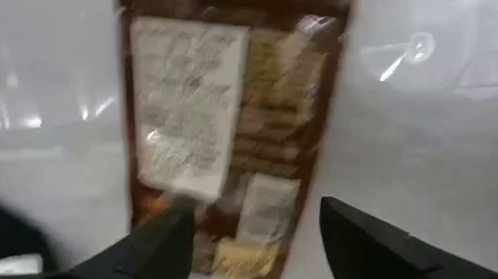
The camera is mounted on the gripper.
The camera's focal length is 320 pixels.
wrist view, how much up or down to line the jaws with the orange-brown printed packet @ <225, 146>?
13 mm up

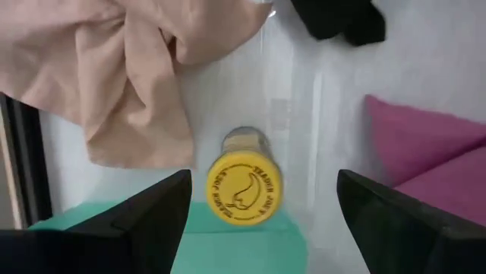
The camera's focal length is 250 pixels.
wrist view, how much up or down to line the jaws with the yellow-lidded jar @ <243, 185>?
21 mm down

